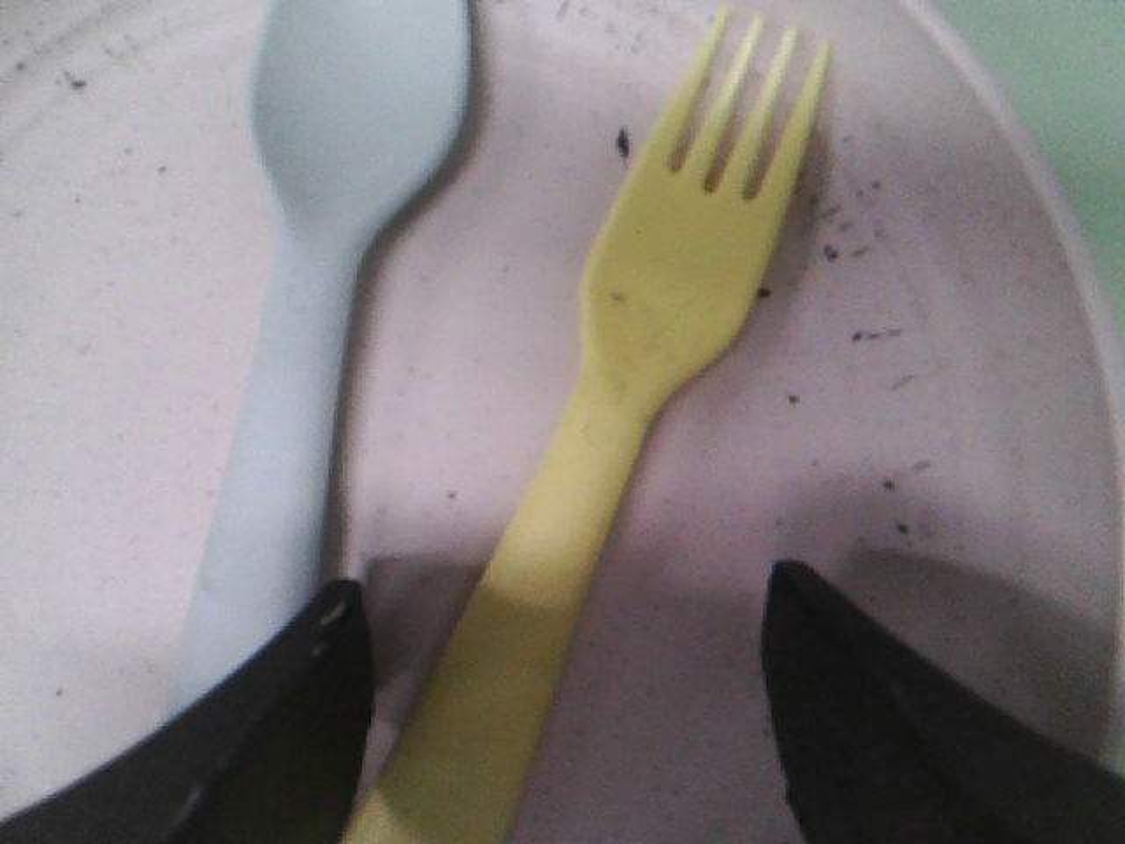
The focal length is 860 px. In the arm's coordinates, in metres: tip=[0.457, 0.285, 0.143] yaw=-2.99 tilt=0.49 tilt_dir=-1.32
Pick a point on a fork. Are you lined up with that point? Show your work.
Fork: at (686, 245)
Where the gripper would land: (580, 636)
Offset right in the image ≈ 0.016 m
Offset up in the image ≈ 0.054 m
Image right, in the arm's axes = (cos(yaw), sin(yaw)) = (cos(-2.99), sin(-2.99)) = (-0.989, -0.151)
Image up, in the arm's axes = (-sin(yaw), cos(yaw)) = (0.151, -0.989)
Move = offset right · image right + offset up · image up = 0.016 · (-0.989, -0.151) + 0.054 · (0.151, -0.989) = (-0.008, -0.056) m
Target = tip + move = (0.457, 0.285) + (-0.008, -0.056) = (0.449, 0.229) m
Distance to move = √((-0.008)² + (-0.056)²) = 0.057 m
Lined up (within 0.02 m)? 0.057 ≥ 0.02, so no
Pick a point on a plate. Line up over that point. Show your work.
Plate: at (904, 429)
Where the gripper would land: (580, 636)
Offset right in the image ≈ 0.048 m
Offset up in the image ≈ 0.028 m
Image right, in the arm's axes = (cos(yaw), sin(yaw)) = (cos(-2.99), sin(-2.99)) = (-0.989, -0.151)
Image up, in the arm's axes = (-sin(yaw), cos(yaw)) = (0.151, -0.989)
Move = offset right · image right + offset up · image up = 0.048 · (-0.989, -0.151) + 0.028 · (0.151, -0.989) = (-0.043, -0.035) m
Target = tip + move = (0.457, 0.285) + (-0.043, -0.035) = (0.414, 0.250) m
Distance to move = √((-0.043)² + (-0.035)²) = 0.055 m
Lined up already (within 0.02 m)? 0.055 ≥ 0.02, so no
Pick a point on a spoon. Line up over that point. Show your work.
Spoon: at (361, 80)
Where the gripper would land: (580, 636)
Offset right in the image ≈ -0.030 m
Offset up in the image ≈ 0.077 m
Image right, in the arm's axes = (cos(yaw), sin(yaw)) = (cos(-2.99), sin(-2.99)) = (-0.989, -0.151)
Image up, in the arm's axes = (-sin(yaw), cos(yaw)) = (0.151, -0.989)
Move = offset right · image right + offset up · image up = -0.030 · (-0.989, -0.151) + 0.077 · (0.151, -0.989) = (0.041, -0.072) m
Target = tip + move = (0.457, 0.285) + (0.041, -0.072) = (0.498, 0.213) m
Distance to move = √(0.041² + (-0.072)²) = 0.083 m
Lined up already (within 0.02 m)? 0.083 ≥ 0.02, so no
